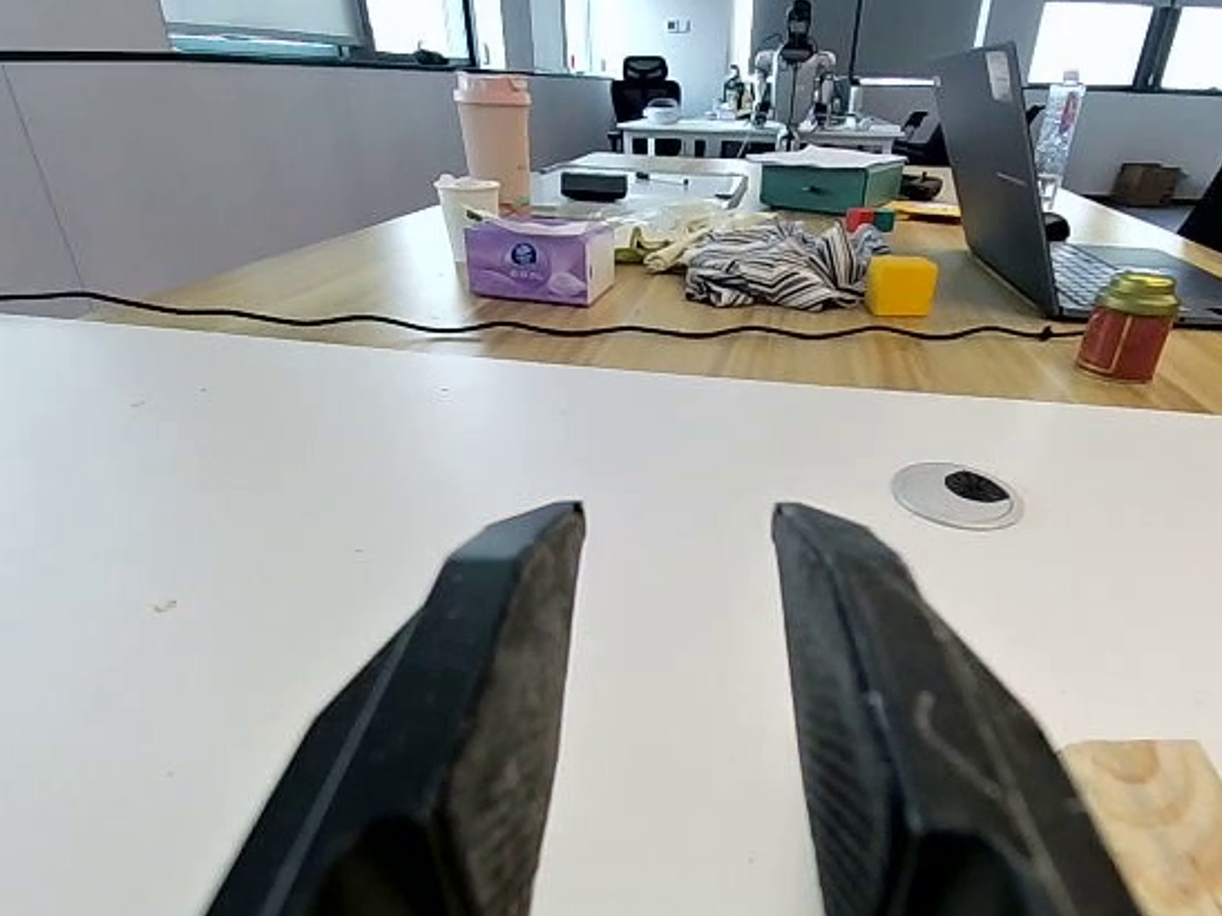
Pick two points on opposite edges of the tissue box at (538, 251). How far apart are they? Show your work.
Actual size ≈ 7.1 cm
Edges: (537, 301), (540, 223)
Size in the image = √((540 - 537)² + (301 - 223)²) = 78 px
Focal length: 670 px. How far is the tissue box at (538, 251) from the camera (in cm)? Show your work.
Distance from the camera = focal length · actual size / size in the image = 670 · 7.1 / 78 = 61.0 cm
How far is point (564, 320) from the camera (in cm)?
60.6
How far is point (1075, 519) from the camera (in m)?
0.312
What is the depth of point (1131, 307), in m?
0.470
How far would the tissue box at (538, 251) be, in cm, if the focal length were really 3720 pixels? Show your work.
Distance from the camera = focal length · actual size / size in the image = 3720 · 7.1 / 78 = 338.6 cm
